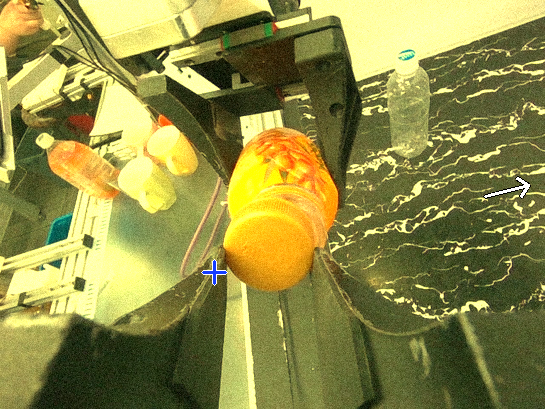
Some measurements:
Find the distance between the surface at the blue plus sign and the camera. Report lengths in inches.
Estimated at 4.3 in.

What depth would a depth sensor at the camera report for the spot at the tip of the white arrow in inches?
Somewhere near 21.1 in.

